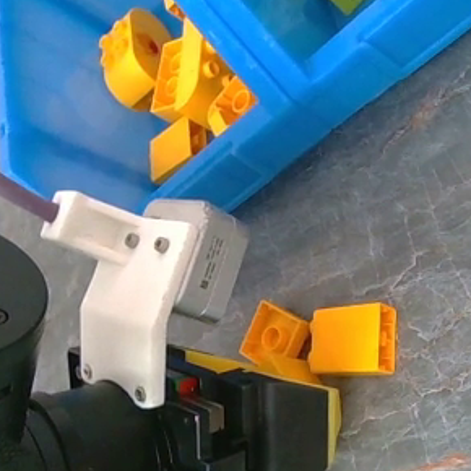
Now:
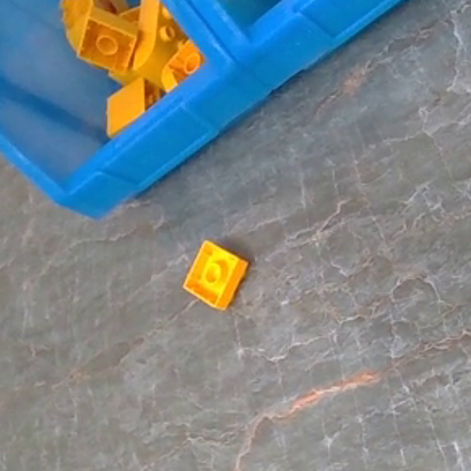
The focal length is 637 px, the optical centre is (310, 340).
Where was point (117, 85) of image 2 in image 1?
[160, 126]
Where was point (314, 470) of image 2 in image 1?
out of view
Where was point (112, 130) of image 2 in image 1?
[157, 176]
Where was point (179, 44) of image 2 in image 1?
[225, 80]
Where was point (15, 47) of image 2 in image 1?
[52, 94]
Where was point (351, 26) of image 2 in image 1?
[423, 53]
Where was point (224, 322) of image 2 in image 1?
hidden
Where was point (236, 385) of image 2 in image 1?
hidden
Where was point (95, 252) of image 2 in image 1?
hidden
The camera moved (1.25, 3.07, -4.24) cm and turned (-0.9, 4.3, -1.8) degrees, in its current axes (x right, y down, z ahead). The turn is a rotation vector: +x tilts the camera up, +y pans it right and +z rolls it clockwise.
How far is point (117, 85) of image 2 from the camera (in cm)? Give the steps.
In image 1: (160, 126)
Lens distortion: small
With the camera's turn undone = (160, 126) rotated by (0.9, -4.3, 1.8) degrees = (115, 105)
Parallax in y = 105 - 85 = 20 px
Pixels from centre = 105 - 340 = -235 px
Depth = (focal length × move down - pixels from centre × move ahead) / parallax = (637 × 3.07 - (-235) × (-4.24)) / 20 = (1955.59 - 996.4) / 20 = 959.19 / 20 = 48.0 cm
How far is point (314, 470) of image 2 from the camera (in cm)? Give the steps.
In image 1: out of view, so can't triangulate
Depth ≈ 32.5 cm
